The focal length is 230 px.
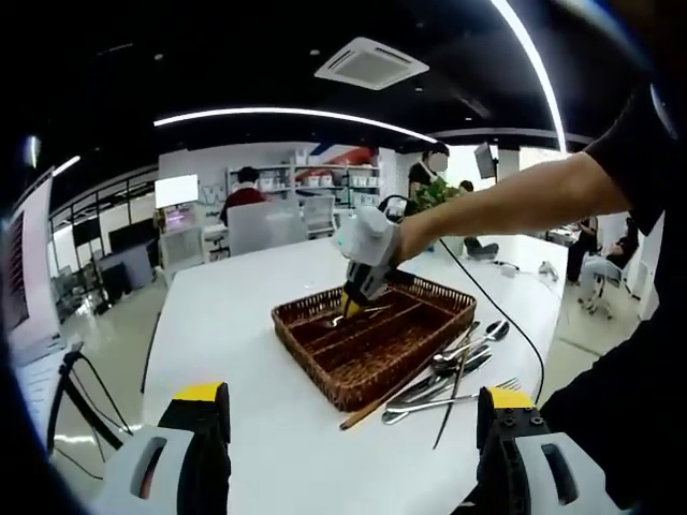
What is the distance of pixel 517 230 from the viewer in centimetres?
24.3

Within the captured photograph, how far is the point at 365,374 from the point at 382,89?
3.615 m

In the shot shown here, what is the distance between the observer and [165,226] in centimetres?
204.8

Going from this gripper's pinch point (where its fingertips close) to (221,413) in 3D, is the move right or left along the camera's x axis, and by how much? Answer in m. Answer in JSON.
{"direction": "left", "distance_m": 0.057}

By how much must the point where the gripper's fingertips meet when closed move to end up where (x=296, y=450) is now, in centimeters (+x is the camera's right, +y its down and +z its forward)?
(-6.7, 14.8, 7.6)

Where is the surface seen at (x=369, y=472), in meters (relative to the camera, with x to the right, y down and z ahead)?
(0.013, 0.207, 0.175)

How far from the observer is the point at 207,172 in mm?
3696

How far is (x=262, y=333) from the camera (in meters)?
0.431

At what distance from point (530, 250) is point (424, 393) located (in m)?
1.237

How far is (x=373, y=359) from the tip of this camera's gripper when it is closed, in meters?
0.242

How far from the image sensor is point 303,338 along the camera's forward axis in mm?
382

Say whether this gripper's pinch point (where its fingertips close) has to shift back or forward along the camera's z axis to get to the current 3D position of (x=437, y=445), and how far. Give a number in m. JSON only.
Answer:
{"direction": "forward", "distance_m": 0.075}

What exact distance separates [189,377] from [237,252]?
96.1 cm

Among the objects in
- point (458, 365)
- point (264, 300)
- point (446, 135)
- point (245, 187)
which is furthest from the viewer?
point (446, 135)

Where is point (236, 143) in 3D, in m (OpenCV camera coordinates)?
(-2.586, -2.896, 3.719)

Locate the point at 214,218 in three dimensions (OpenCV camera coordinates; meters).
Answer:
(-3.050, -1.278, 4.015)

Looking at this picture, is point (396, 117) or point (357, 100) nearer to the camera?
point (357, 100)

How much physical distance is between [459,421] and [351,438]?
139 mm

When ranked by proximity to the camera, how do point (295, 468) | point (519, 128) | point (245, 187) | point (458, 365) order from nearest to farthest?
point (295, 468) → point (458, 365) → point (245, 187) → point (519, 128)

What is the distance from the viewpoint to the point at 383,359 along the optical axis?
13.78 inches

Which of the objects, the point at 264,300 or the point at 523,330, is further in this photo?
the point at 264,300

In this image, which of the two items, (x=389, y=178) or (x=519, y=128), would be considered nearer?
(x=519, y=128)

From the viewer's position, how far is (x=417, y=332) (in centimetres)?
41.8

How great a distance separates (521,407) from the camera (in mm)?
68

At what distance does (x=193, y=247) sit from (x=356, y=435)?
6.815 ft

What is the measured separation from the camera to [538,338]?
353mm

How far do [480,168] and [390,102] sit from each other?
2.115m
